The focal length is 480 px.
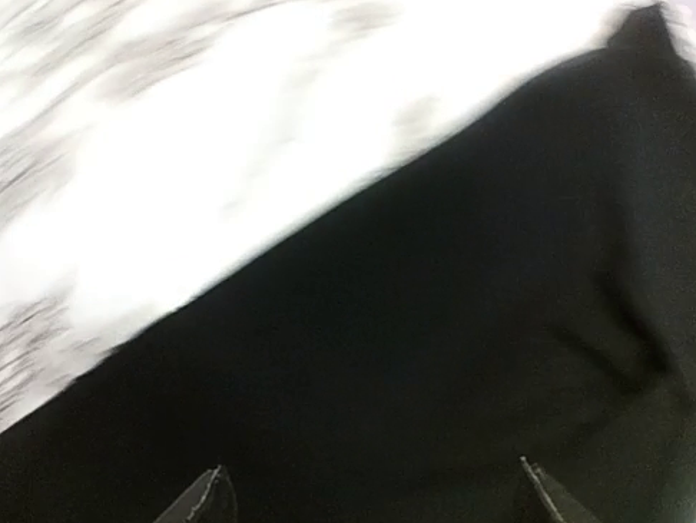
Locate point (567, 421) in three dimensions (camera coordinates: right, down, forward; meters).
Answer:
(0.104, 0.078, 0.206)

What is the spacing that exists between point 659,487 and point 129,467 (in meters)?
0.263

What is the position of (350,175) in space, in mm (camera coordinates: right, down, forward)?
(1, -38, 212)

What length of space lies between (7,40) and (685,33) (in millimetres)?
563

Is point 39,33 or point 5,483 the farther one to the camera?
point 39,33

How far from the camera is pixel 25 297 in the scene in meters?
0.159

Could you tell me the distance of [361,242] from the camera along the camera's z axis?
19.9cm

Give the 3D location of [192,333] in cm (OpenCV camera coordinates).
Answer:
(-5.7, 2.7, 17.1)

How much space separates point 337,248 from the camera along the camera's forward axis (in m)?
0.196

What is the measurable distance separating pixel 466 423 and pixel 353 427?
5.0 centimetres

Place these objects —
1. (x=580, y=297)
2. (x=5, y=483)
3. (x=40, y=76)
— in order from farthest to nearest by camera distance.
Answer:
(x=580, y=297)
(x=40, y=76)
(x=5, y=483)

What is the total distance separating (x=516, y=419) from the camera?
0.652ft

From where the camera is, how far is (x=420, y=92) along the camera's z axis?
23.7cm

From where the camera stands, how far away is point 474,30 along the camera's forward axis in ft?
0.866

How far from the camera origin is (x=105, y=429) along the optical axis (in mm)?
153

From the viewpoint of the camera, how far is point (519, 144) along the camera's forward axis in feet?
0.783

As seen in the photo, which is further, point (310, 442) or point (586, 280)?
point (586, 280)

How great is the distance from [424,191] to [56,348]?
0.168m

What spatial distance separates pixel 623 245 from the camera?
24.4cm

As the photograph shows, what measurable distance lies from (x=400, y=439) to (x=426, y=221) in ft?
0.308

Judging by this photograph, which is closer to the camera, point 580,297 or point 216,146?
point 216,146

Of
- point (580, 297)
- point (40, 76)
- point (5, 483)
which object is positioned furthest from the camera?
point (580, 297)

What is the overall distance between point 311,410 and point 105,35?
19.4 cm
